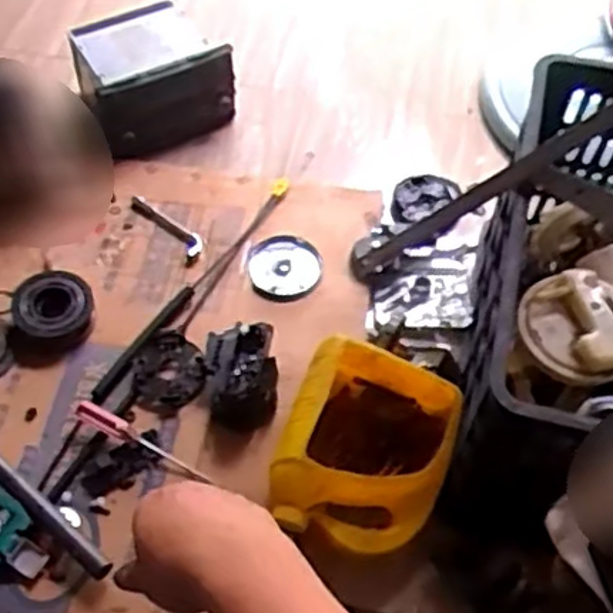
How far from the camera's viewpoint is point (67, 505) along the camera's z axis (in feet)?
3.037

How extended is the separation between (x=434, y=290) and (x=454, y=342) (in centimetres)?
8.3

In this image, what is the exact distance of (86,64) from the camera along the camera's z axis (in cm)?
116.8

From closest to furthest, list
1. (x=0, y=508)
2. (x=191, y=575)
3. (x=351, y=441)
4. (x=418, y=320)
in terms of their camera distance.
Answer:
1. (x=191, y=575)
2. (x=0, y=508)
3. (x=351, y=441)
4. (x=418, y=320)

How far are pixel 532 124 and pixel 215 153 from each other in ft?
1.545

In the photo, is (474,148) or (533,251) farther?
(474,148)

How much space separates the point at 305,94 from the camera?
4.524ft

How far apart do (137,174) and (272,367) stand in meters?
0.369

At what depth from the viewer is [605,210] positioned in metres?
0.882

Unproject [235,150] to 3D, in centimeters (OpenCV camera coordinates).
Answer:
(-10.8, -23.5, 131.0)

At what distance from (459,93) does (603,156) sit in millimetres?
341

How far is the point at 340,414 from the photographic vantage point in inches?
39.38

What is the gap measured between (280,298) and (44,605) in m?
0.481

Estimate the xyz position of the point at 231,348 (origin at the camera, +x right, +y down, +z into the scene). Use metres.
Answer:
(-0.089, 0.050, 1.006)

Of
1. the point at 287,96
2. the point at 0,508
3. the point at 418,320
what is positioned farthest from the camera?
the point at 287,96

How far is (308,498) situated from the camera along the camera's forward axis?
0.885 metres

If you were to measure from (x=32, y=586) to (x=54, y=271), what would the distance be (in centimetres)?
39.7

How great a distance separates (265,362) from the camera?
1005mm

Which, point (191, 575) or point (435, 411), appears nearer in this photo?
point (191, 575)

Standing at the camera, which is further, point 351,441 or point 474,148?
point 474,148

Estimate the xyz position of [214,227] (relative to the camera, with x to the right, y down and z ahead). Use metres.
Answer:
(-0.128, -0.108, 1.184)

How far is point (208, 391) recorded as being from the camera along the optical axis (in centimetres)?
99.9

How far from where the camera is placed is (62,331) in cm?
104.4
